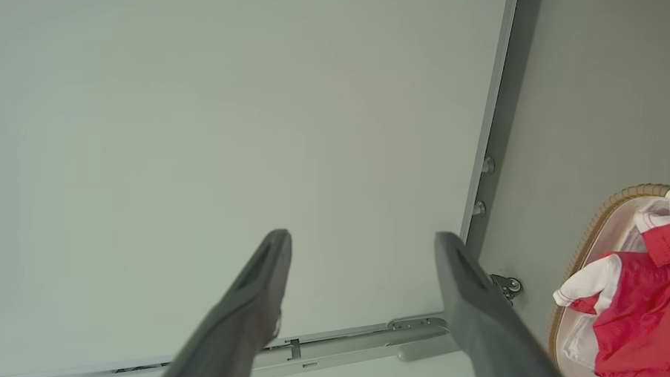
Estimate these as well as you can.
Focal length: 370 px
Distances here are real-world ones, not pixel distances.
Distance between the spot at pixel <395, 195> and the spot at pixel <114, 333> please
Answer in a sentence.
The straight-line distance between the spot at pixel <395, 195> and the spot at pixel <114, 333> is 69.1 centimeters.
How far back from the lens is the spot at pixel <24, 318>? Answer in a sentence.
Measured from the camera, the spot at pixel <24, 318> is 73.0 centimeters away.
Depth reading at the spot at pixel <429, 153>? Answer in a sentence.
From the viewpoint of this photo, the spot at pixel <429, 153> is 71.9 centimeters away.
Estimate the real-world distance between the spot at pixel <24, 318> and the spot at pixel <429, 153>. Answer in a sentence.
Measured in 3D, the distance from the spot at pixel <24, 318> to the spot at pixel <429, 153> is 88.8 centimeters.
